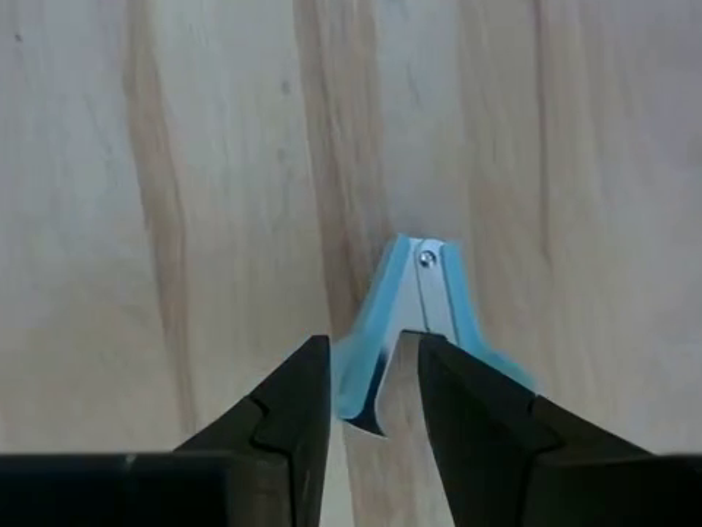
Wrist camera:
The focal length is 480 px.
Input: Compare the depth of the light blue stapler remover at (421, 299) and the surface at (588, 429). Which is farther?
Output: light blue stapler remover at (421, 299)
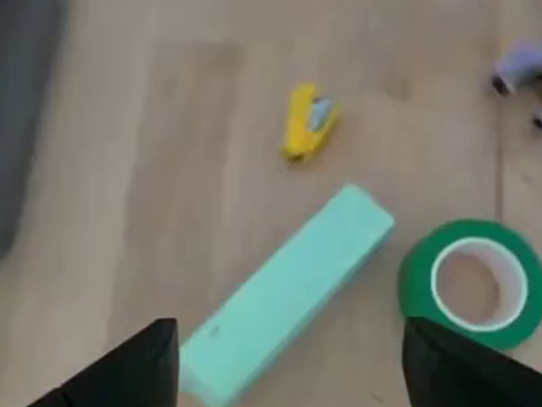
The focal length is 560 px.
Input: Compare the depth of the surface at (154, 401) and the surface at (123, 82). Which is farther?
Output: surface at (123, 82)
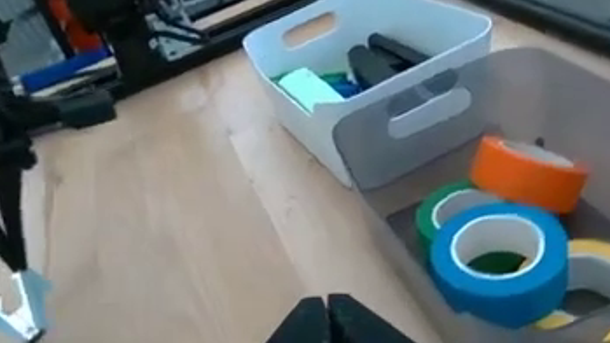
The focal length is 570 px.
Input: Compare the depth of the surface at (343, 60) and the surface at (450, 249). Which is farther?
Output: surface at (343, 60)
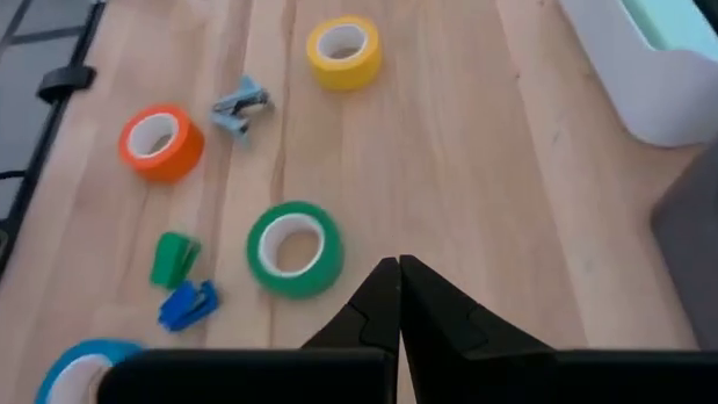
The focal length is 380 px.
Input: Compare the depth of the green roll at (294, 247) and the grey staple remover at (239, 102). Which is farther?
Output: grey staple remover
